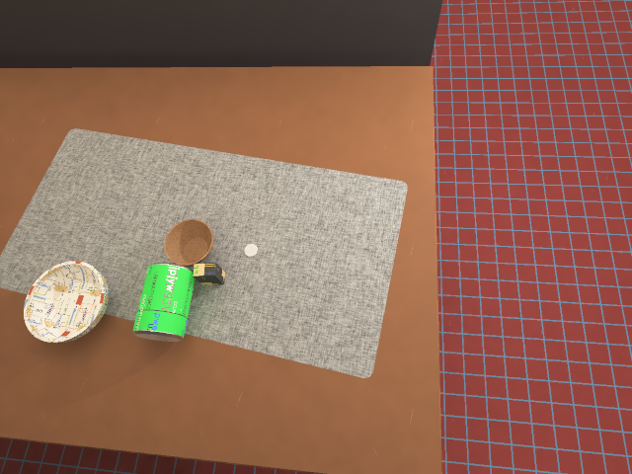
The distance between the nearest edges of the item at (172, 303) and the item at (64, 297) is 6.5 cm.
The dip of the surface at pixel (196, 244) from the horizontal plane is 0°.
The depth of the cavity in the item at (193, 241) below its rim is 3.3 cm.
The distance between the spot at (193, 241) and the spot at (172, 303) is 13.6 cm.
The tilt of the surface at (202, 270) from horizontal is 1°.
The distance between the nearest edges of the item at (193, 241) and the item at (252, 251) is 5.3 cm.
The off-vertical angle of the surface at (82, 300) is 90°.
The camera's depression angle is 67°.
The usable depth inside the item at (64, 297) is 3.6 cm.
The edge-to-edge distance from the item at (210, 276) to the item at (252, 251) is 4.5 cm.
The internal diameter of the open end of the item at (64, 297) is 12.3 cm.
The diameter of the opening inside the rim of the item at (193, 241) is 7.8 cm.
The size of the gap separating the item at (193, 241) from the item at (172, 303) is 0.6 cm.
